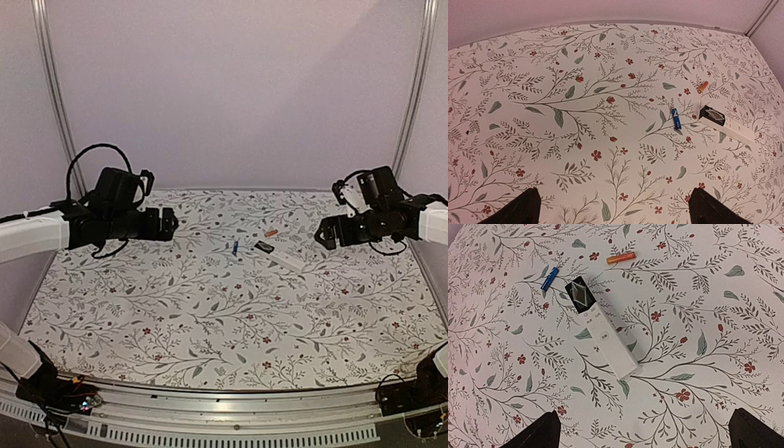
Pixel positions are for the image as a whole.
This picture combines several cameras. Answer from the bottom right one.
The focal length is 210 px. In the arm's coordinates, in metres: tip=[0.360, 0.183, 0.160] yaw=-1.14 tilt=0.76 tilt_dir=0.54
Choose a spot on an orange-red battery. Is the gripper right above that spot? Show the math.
Orange-red battery: at (621, 258)
Going straight down, the gripper lands at: (657, 401)
Gap right in the image: about -0.044 m
Gap up in the image: about 0.199 m
Image right, in the arm's axes = (cos(yaw), sin(yaw)) = (cos(-1.14), sin(-1.14)) = (0.418, -0.909)
Image up, in the arm's axes = (-sin(yaw), cos(yaw)) = (0.909, 0.418)
Move = gap right * image right + gap up * image up = -0.044 * (0.418, -0.909) + 0.199 * (0.909, 0.418) = (0.162, 0.123) m
Target = tip + move = (0.360, 0.183) + (0.162, 0.123) = (0.522, 0.306) m
Distance to move = sqrt(0.162^2 + 0.123^2) = 0.203 m
Lined up (within 0.02 m)? 0.203 >= 0.02, so no
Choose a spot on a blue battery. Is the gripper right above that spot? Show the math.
Blue battery: at (549, 278)
Going straight down, the gripper lands at: (657, 401)
Gap right in the image: about -0.164 m
Gap up in the image: about 0.183 m
Image right, in the arm's axes = (cos(yaw), sin(yaw)) = (cos(-1.14), sin(-1.14)) = (0.418, -0.909)
Image up, in the arm's axes = (-sin(yaw), cos(yaw)) = (0.909, 0.418)
Move = gap right * image right + gap up * image up = -0.164 * (0.418, -0.909) + 0.183 * (0.909, 0.418) = (0.098, 0.226) m
Target = tip + move = (0.360, 0.183) + (0.098, 0.226) = (0.458, 0.409) m
Distance to move = sqrt(0.098^2 + 0.226^2) = 0.246 m
Lined up (within 0.02 m)? 0.246 >= 0.02, so no
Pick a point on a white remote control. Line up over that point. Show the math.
White remote control: at (605, 339)
Going straight down, the gripper lands at: (657, 401)
Gap right in the image: about -0.057 m
Gap up in the image: about 0.075 m
Image right, in the arm's axes = (cos(yaw), sin(yaw)) = (cos(-1.14), sin(-1.14)) = (0.418, -0.909)
Image up, in the arm's axes = (-sin(yaw), cos(yaw)) = (0.909, 0.418)
Move = gap right * image right + gap up * image up = -0.057 * (0.418, -0.909) + 0.075 * (0.909, 0.418) = (0.044, 0.083) m
Target = tip + move = (0.360, 0.183) + (0.044, 0.083) = (0.404, 0.266) m
Distance to move = sqrt(0.044^2 + 0.083^2) = 0.094 m
Lined up before moving (within 0.02 m)? 0.094 >= 0.02, so no
